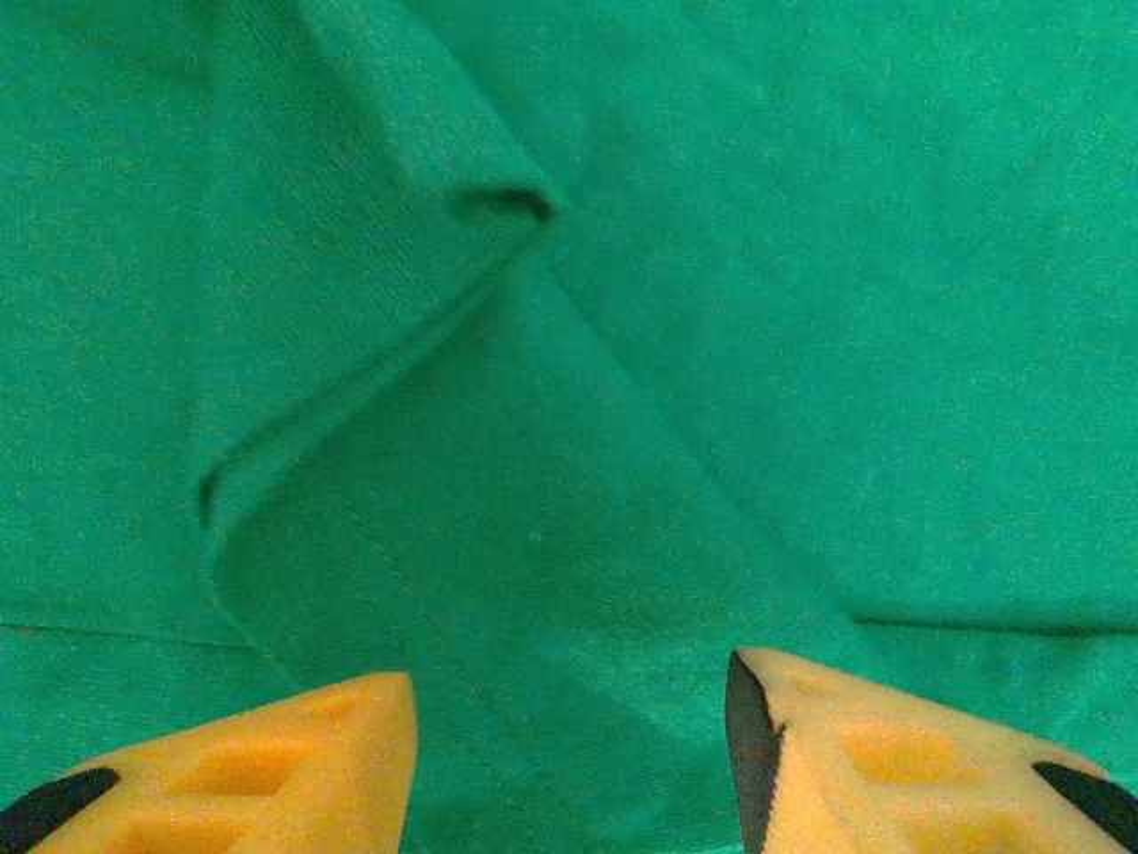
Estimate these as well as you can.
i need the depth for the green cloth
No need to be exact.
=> 10 centimetres.
